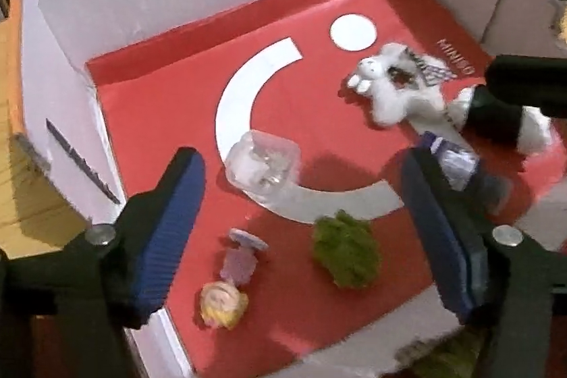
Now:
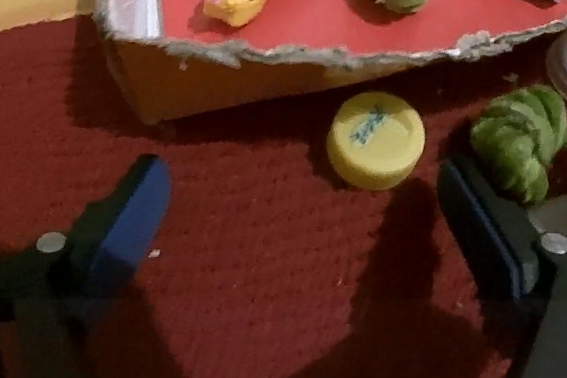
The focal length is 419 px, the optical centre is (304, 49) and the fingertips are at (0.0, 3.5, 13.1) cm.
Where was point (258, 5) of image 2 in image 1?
[244, 305]
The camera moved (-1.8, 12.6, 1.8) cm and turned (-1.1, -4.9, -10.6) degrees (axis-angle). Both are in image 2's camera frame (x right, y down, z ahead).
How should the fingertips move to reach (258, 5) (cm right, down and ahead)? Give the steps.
Match in image 1: (244, 305)
Lens distortion: too large to triangulate
Estimated depth ~ 15.1 cm
Right of the camera = (x - centre x) * depth / focal length = (258 - 304) * 15.1 / 419 = -1.7 cm
Down from the camera = (y - centre y) * depth / focal length = (5 - 49) * 15.1 / 419 = -1.6 cm
Offset = (right, down, depth) - fingertips = (-1.7, -1.6, 15.1) - (0.0, 3.5, 13.1) = (-1.7, -5.1, 2.0) cm
Between the fingers? no
